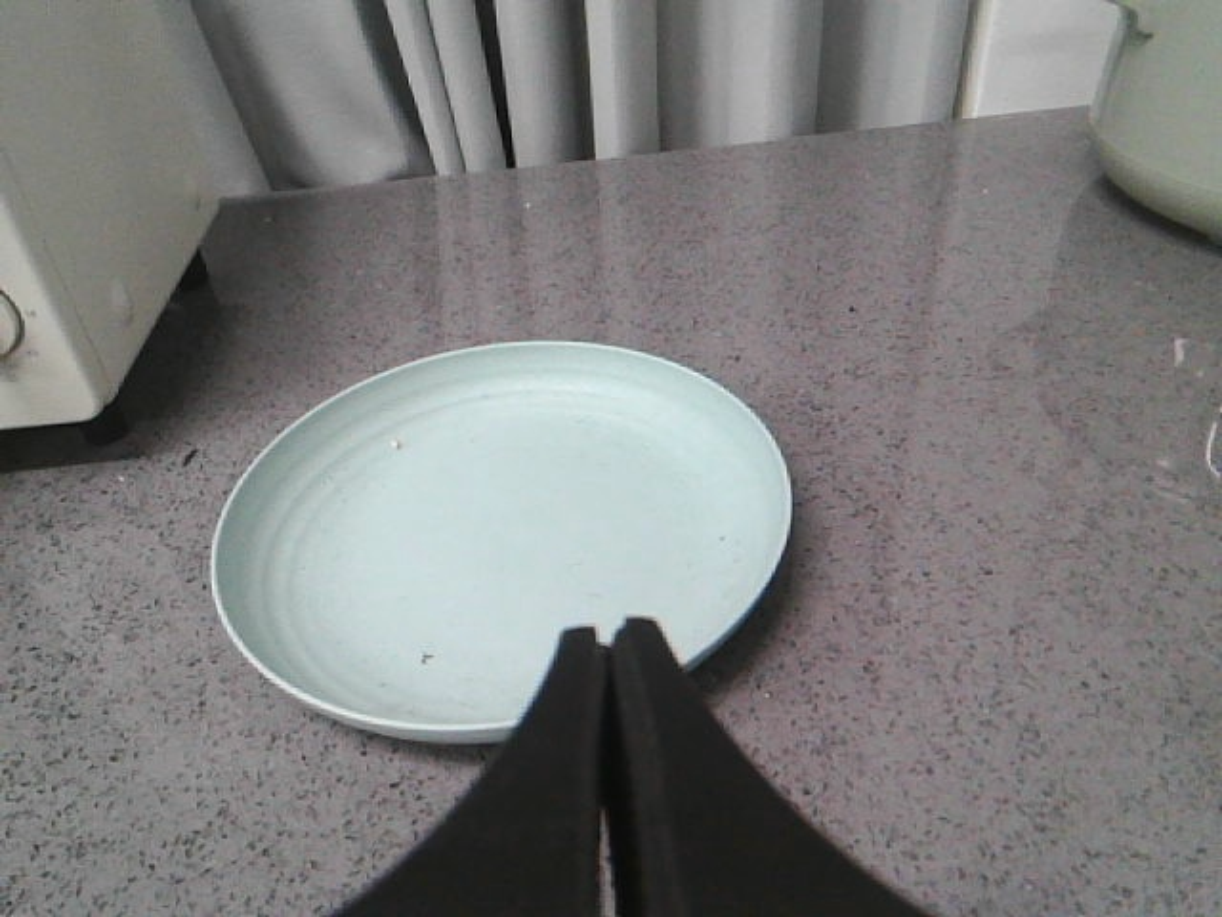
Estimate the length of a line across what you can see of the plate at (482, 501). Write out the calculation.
Real span ≈ 19.5 cm
Opposite edges: (232, 637), (766, 430)
Span in the image = √((766 − 232)² + (637 − 430)²) = 573 px
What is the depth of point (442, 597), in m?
0.323
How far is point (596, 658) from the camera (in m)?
0.101
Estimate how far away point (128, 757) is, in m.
0.283
